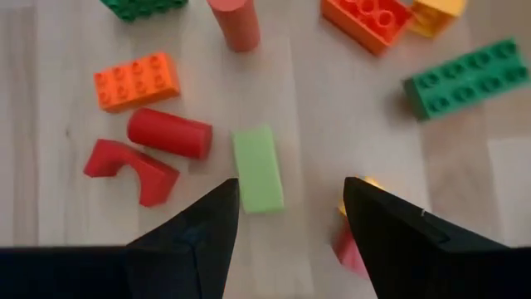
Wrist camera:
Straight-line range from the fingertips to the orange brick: 6.7 inches.
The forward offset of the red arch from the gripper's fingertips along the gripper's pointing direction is 3.2 inches.
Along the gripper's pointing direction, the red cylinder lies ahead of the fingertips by 3.8 inches.
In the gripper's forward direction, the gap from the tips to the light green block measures 3.2 inches.
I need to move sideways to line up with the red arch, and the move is 3.6 inches left.
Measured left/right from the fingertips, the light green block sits 0.6 inches left.
